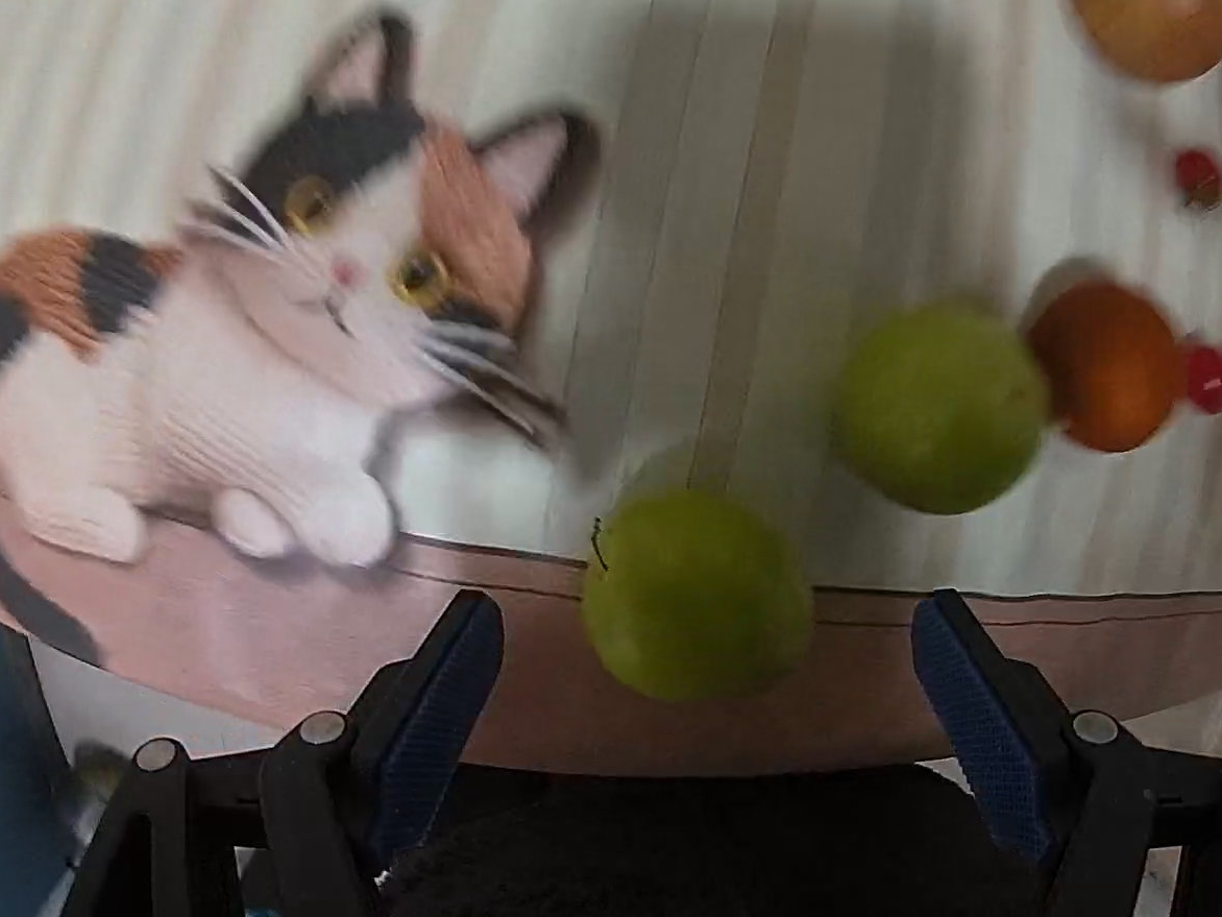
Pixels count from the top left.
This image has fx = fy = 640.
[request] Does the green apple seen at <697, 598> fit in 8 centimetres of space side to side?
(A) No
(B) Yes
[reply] (B) Yes
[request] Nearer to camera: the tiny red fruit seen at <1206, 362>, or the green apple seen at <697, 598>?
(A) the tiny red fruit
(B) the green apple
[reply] (B) the green apple
